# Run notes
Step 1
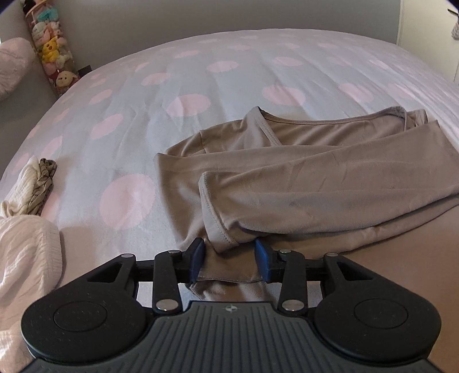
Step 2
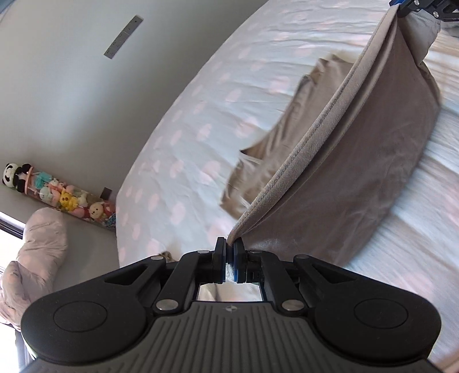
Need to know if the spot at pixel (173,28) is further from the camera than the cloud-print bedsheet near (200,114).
Yep
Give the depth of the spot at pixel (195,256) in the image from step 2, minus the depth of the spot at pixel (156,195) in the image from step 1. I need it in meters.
-0.105 m
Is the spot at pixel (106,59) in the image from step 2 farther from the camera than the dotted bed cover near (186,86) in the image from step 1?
Yep
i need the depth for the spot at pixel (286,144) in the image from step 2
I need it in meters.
0.399 m
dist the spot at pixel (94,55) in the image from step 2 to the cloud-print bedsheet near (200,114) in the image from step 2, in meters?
1.385 m
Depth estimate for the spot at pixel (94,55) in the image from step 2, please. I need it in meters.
1.212 m
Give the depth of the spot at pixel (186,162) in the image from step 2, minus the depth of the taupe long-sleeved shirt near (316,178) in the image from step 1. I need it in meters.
0.464 m
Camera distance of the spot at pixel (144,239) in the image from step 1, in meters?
0.180 m
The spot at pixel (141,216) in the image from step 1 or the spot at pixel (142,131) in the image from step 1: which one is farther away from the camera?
The spot at pixel (142,131) in the image from step 1
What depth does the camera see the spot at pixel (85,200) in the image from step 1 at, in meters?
0.216 m
